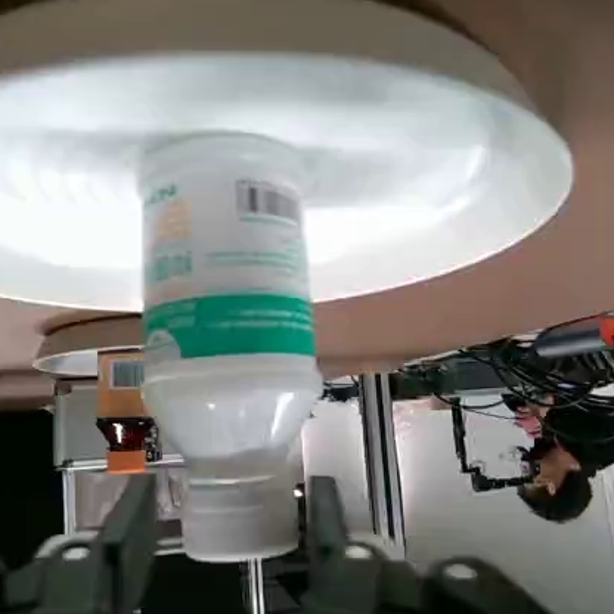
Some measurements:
**Question:** Identify whether the end effector should move up or down in the wrist image to point at the white hydrogen peroxide bottle at (228, 338). Reply in plain English.
**Answer:** Needs to go up.

